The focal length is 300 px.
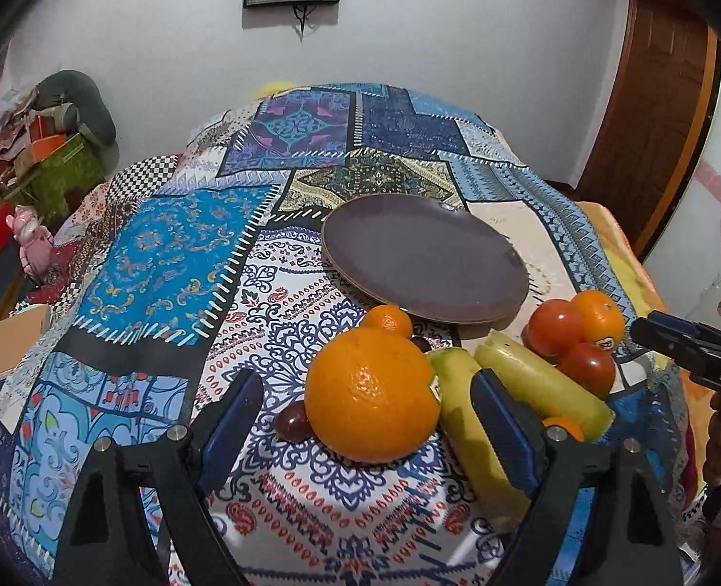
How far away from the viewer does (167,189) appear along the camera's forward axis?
35.4 cm

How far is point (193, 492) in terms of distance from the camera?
0.047 metres

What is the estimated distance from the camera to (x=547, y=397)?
0.145m

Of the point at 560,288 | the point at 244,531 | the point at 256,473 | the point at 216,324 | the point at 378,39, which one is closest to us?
the point at 244,531

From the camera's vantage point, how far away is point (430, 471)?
130 mm

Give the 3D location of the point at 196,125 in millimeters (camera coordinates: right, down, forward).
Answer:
(-782, -789, 1075)

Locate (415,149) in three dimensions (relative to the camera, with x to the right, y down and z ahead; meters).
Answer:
(0.091, -0.240, 0.447)

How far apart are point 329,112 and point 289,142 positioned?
0.367 feet

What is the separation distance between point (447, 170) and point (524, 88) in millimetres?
1513

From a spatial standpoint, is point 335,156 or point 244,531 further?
point 335,156

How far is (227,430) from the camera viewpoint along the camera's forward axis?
7.5 cm

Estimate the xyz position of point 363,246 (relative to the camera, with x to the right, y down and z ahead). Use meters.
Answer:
(0.002, -0.042, 0.266)

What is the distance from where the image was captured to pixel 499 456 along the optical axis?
0.076 meters

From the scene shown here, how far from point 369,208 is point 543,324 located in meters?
0.204

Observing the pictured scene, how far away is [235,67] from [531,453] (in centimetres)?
147.7

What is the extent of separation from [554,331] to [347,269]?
6.41 inches

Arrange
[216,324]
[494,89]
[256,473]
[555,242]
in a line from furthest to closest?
[494,89] > [555,242] > [216,324] > [256,473]

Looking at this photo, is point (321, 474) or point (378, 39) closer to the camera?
point (321, 474)

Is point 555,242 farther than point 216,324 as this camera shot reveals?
Yes

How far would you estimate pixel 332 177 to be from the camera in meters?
0.359

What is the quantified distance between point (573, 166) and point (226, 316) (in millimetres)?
2512

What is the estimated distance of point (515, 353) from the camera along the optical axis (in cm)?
16.0

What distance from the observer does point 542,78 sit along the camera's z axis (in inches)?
45.38
